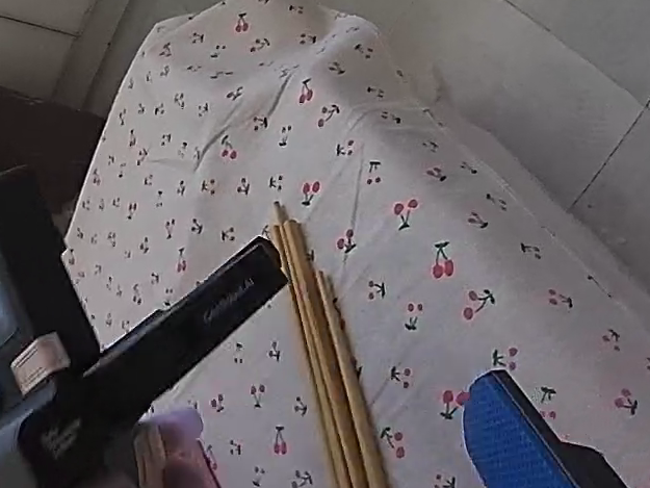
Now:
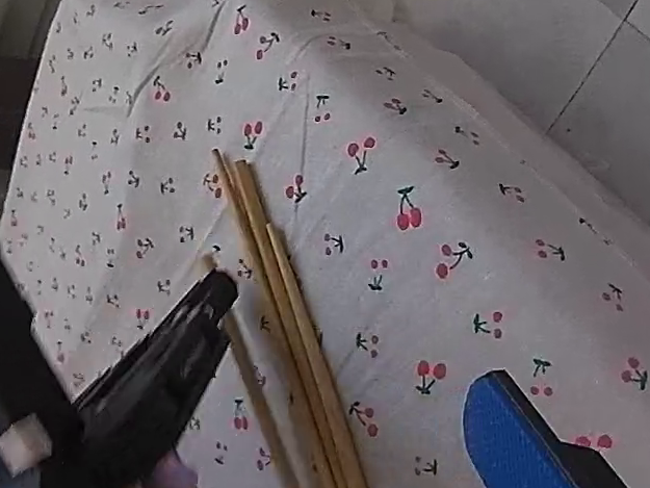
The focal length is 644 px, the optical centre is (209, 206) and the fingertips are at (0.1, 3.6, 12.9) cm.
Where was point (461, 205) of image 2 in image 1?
[487, 259]
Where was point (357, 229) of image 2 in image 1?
[397, 277]
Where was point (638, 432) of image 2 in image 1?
[625, 449]
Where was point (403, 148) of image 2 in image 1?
[441, 210]
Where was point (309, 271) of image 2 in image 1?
[352, 312]
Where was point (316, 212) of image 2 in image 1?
[363, 262]
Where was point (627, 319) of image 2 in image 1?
[623, 358]
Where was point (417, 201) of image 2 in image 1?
[451, 254]
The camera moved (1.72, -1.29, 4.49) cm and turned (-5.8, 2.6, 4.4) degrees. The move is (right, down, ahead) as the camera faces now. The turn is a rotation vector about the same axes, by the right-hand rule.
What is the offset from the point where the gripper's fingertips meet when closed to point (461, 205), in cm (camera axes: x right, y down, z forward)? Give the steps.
In image 1: (487, 259)
Lens distortion: too large to triangulate
Depth ≈ 23.2 cm
Right of the camera ≈ 9.6 cm
Down from the camera ≈ 0.0 cm
Offset = (right, down, depth) - fingertips = (9.6, 0.0, 23.2) - (0.1, 3.6, 12.9) = (9.5, -3.6, 10.3) cm
Would closing now pinch that exact spot? no
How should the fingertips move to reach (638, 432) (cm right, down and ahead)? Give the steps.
In image 1: (625, 449)
Lens distortion: large, but it mostly cancels out here
Without the rotation = (625, 449) rotated by (5.8, -2.6, -4.4) degrees = (587, 342)
Shift in y = 342 - 432 = -90 px
Pixels from centre = 342 - 206 = 136 px
Depth = (focal length · move down - pixels from centre · move ahead) / shift = (644 · (-1.29) - 136 · 4.49) / (-90) = (-830.76 - 610.64) / (-90) = -1441.4 / (-90) = 16.0 cm
Right of the camera ≈ 13.5 cm
Down from the camera ≈ 7.1 cm
Offset = (right, down, depth) - fingertips = (13.5, 7.1, 16.0) - (0.1, 3.6, 12.9) = (13.4, 3.5, 3.1) cm
Would closing now pinch that exact spot? no
